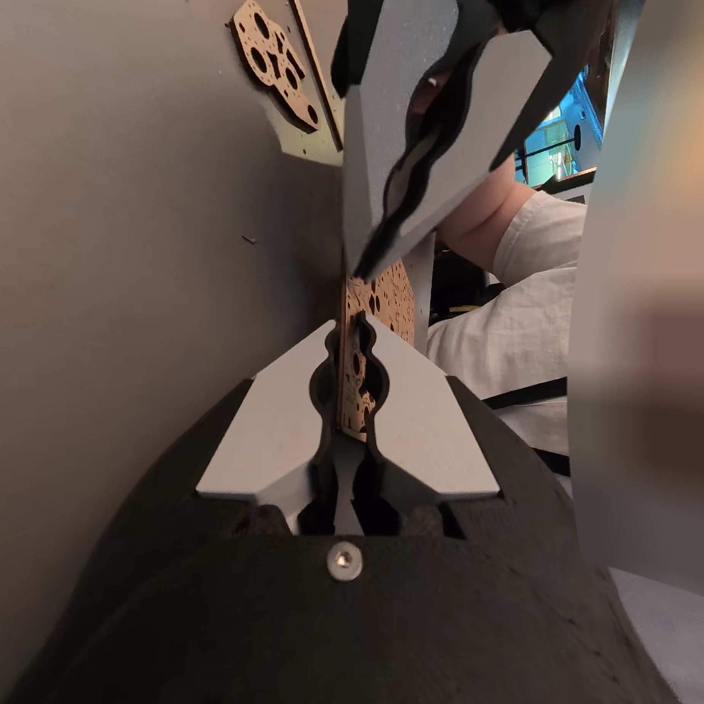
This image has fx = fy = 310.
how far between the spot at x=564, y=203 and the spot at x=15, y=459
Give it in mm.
458 millimeters
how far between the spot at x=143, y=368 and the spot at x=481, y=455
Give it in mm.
97 millimeters
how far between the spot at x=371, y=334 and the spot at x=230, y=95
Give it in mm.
121 millimeters
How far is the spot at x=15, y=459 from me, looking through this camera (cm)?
6.9 centimeters
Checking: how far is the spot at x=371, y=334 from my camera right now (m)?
0.118 meters
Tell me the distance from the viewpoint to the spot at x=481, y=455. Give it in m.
0.072 meters
